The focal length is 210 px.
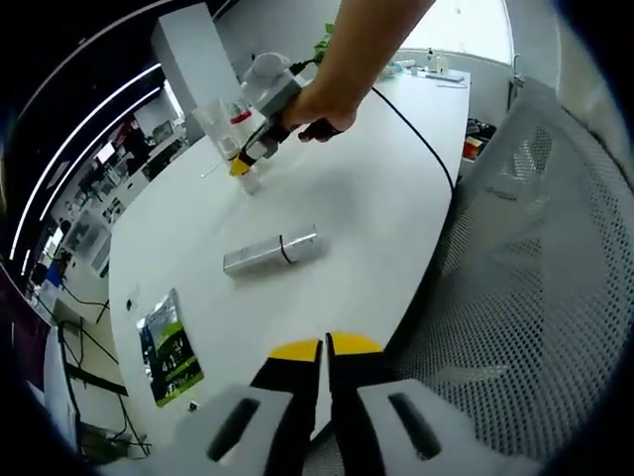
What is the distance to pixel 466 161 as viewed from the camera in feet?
1.25

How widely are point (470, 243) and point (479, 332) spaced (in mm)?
103

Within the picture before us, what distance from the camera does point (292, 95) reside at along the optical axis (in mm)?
212

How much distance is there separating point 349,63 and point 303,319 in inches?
10.84

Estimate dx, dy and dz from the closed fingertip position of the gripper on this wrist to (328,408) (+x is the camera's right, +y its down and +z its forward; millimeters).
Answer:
(9, 95, 12)

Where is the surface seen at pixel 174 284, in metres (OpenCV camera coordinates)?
(-0.236, 0.074, 0.273)

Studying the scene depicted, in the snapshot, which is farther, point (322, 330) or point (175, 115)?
point (175, 115)

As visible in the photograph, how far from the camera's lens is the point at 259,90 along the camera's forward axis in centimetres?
20.0

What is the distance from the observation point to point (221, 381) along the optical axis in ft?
0.55

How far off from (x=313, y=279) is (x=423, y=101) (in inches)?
25.60

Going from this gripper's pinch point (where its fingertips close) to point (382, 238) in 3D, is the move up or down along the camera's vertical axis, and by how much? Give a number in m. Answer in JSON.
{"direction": "up", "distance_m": 0.050}

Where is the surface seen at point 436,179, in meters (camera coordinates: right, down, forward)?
(0.172, -0.087, 0.270)

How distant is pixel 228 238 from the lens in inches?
11.87

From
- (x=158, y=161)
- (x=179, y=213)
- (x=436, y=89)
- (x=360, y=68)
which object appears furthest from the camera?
(x=158, y=161)

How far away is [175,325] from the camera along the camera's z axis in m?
0.22

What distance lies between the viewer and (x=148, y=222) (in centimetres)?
46.0

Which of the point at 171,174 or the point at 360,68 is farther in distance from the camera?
the point at 171,174

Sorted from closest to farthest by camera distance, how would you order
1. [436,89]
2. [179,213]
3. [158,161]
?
1. [179,213]
2. [436,89]
3. [158,161]

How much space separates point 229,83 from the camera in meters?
2.09

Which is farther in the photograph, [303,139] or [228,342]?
[303,139]

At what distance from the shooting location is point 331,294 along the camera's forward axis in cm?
20.7

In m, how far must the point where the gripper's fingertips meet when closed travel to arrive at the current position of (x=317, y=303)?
0.08

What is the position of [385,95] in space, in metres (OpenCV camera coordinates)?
(0.232, -0.511, 0.597)

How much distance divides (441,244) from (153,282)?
1.534 ft

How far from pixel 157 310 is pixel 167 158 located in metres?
2.53

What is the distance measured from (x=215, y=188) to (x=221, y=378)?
15.47 inches

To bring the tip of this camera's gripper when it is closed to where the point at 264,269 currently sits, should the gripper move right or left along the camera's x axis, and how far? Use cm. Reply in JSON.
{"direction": "left", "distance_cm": 6.7}
